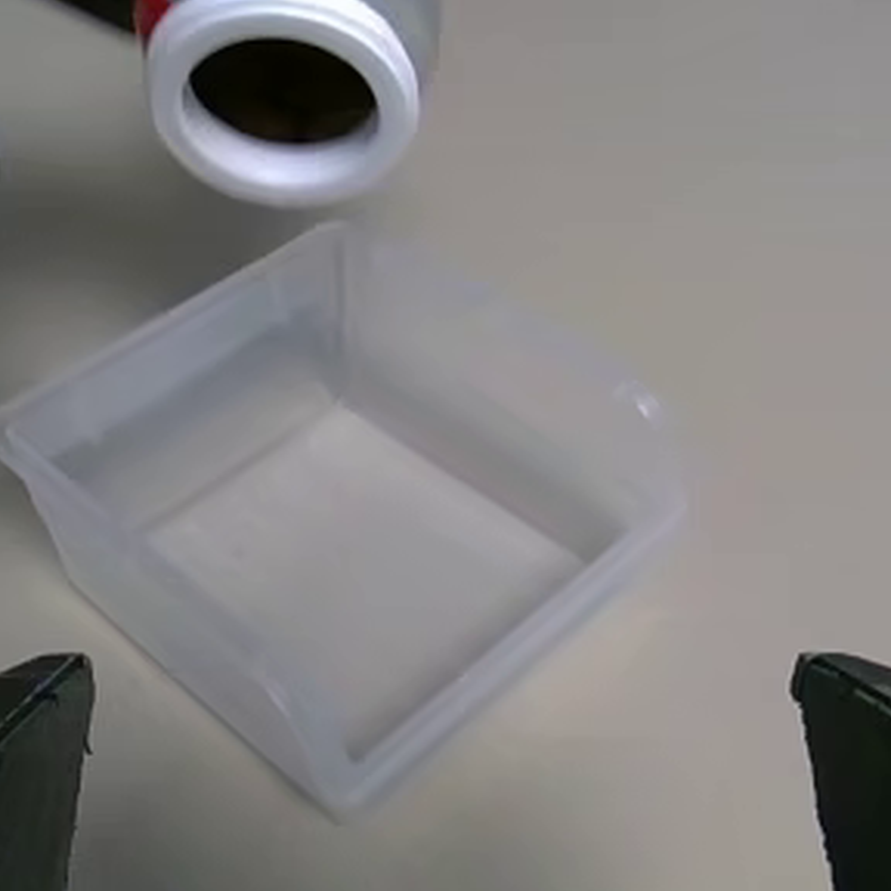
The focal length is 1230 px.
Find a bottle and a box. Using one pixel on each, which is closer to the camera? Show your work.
Bottle: pixel (289, 13), depth ≈ 20.1 cm
Box: pixel (338, 505), depth ≈ 29.4 cm
Comparison: 20.1 < 29.4
Closer: bottle
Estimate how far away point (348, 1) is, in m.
0.205
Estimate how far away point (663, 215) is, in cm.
35.9
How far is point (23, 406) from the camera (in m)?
0.260
